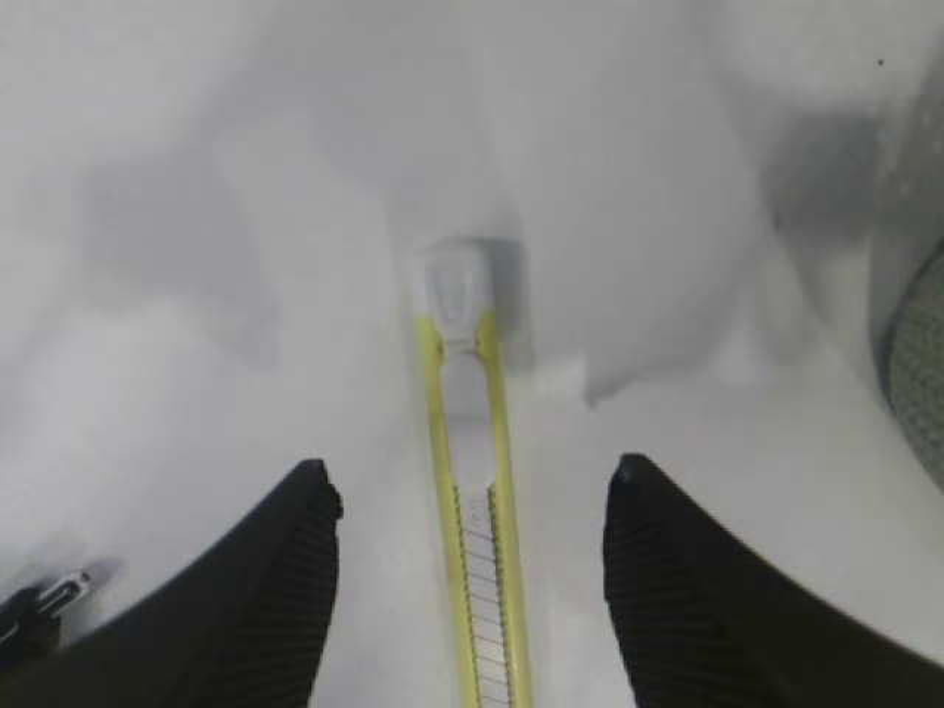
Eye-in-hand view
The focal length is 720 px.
Q: fingertips to the yellow utility knife at (472, 488), forward component along the tool axis only?
A: 1.5 cm
Q: In the gripper frame, what is the left/right and up/down move toward the yellow utility knife at (472, 488)?
A: right: 0.1 cm / down: 1.3 cm
